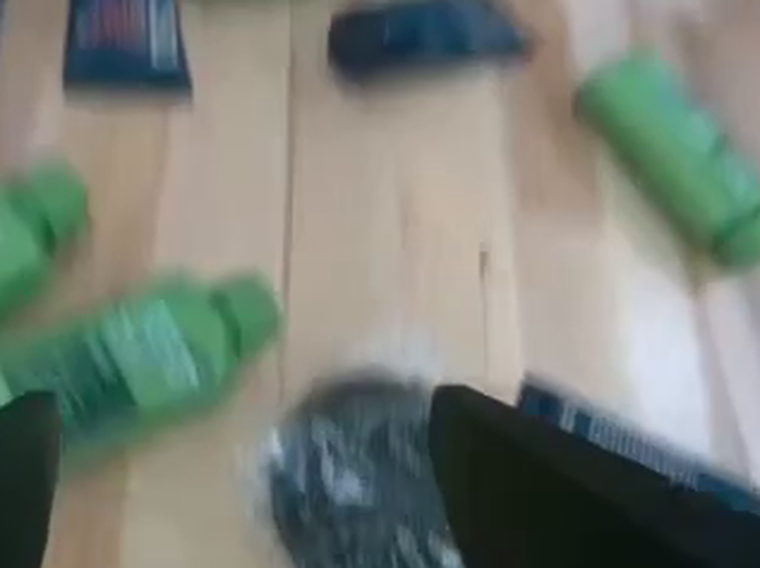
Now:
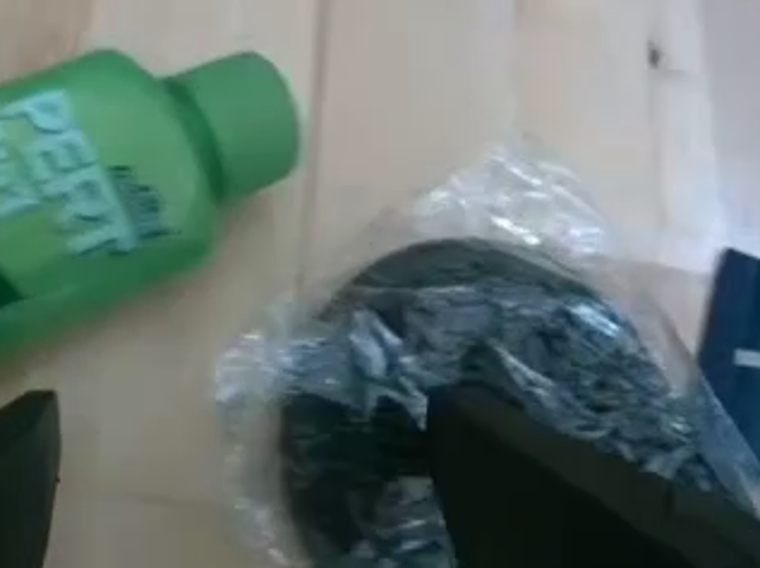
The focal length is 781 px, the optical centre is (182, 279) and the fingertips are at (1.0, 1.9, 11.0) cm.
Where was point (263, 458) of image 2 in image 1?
[264, 505]
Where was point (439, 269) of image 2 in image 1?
[356, 394]
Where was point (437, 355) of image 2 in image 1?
[357, 445]
